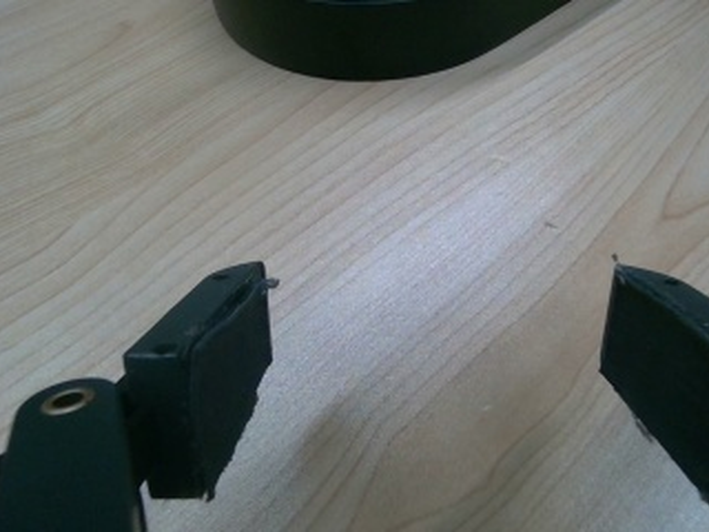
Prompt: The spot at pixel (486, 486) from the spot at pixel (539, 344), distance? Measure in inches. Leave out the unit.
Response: 1.5

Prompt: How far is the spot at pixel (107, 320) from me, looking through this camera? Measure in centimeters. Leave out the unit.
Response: 14.3

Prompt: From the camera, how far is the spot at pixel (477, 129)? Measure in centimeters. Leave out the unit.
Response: 16.9

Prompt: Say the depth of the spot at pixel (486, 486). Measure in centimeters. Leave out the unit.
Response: 10.9

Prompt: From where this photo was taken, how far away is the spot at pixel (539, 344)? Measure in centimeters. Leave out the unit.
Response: 12.5

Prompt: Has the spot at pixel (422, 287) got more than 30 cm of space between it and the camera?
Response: No.

